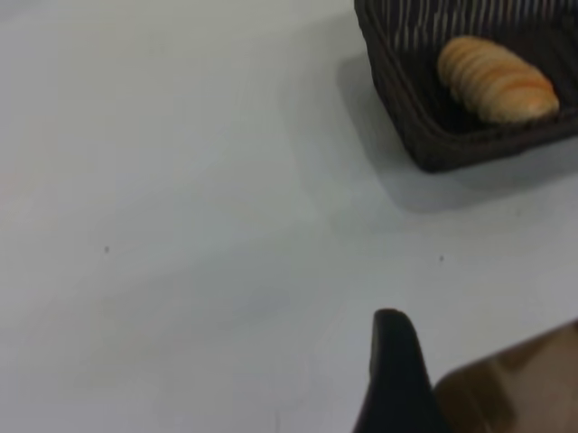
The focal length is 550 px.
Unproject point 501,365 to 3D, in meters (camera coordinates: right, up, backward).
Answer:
(0.167, -0.116, -0.451)

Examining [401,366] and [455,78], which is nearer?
[401,366]

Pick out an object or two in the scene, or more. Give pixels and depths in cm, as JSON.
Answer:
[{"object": "bread", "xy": [497, 80], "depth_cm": 46.5}]

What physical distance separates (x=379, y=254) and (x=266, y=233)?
0.104m

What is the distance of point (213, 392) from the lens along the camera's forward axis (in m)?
0.442

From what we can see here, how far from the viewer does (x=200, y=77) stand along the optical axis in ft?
1.932

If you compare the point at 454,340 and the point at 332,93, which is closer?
the point at 454,340

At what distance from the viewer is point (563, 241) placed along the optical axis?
1.646 ft

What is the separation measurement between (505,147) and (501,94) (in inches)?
1.88

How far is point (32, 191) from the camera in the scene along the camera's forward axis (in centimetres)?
52.6

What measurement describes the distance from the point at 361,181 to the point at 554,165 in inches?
7.37

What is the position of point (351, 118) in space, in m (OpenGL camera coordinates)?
(0.058, 0.107, -0.564)

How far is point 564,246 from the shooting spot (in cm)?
49.9

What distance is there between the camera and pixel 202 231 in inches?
19.97

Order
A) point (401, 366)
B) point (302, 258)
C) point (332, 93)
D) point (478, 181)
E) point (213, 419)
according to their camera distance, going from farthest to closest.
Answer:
point (332, 93), point (478, 181), point (302, 258), point (213, 419), point (401, 366)

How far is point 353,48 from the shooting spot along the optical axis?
60.6 centimetres

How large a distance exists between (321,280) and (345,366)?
0.077 metres

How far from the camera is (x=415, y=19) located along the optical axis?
1.831 ft
